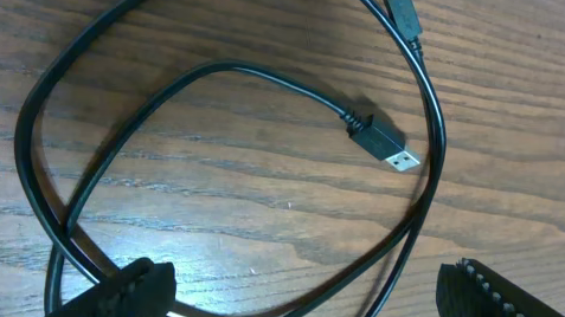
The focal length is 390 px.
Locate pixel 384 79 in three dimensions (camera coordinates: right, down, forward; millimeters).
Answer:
(47, -36, 174)

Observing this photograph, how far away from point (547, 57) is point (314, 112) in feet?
0.497

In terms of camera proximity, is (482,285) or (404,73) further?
(404,73)

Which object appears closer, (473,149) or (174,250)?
(174,250)

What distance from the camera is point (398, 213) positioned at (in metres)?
0.187

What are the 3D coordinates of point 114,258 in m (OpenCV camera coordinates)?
(-0.061, 0.036, 0.145)

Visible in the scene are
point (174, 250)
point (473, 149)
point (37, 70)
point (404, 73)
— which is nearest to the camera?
point (37, 70)

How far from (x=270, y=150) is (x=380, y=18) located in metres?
0.077

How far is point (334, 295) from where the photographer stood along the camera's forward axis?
18.0cm

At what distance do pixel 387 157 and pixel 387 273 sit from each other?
0.059m

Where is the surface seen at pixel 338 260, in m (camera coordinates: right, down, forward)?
(0.026, 0.047, 0.178)

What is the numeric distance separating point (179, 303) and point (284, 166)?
2.69 inches

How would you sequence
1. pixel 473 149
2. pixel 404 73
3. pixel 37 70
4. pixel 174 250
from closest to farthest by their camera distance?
pixel 37 70 < pixel 174 250 < pixel 404 73 < pixel 473 149

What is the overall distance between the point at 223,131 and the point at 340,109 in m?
0.051

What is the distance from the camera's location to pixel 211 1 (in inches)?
5.65

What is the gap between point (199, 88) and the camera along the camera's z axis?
14.6 cm

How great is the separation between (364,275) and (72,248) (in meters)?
0.123

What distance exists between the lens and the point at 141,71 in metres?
0.139

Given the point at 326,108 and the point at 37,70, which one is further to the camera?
the point at 326,108

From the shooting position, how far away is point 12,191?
5.17 inches

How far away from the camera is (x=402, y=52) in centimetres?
17.4

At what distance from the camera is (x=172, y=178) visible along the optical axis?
148 millimetres

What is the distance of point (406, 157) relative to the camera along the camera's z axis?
178mm
